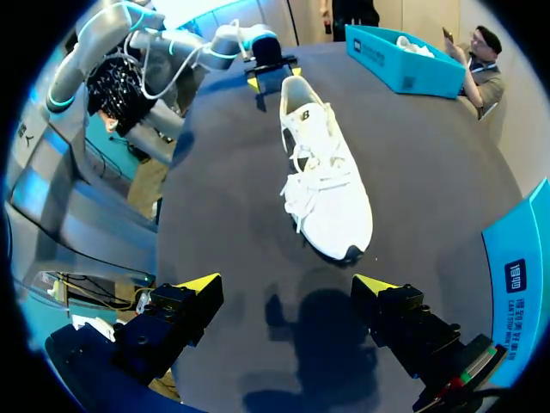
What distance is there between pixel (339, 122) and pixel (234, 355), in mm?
Approximately 470 mm.
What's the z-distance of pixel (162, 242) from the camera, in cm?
Depth: 31 cm.
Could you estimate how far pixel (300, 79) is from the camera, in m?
0.23 m, roughly.
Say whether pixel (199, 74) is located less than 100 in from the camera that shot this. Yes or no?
Yes
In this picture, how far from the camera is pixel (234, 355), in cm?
About 20 cm.
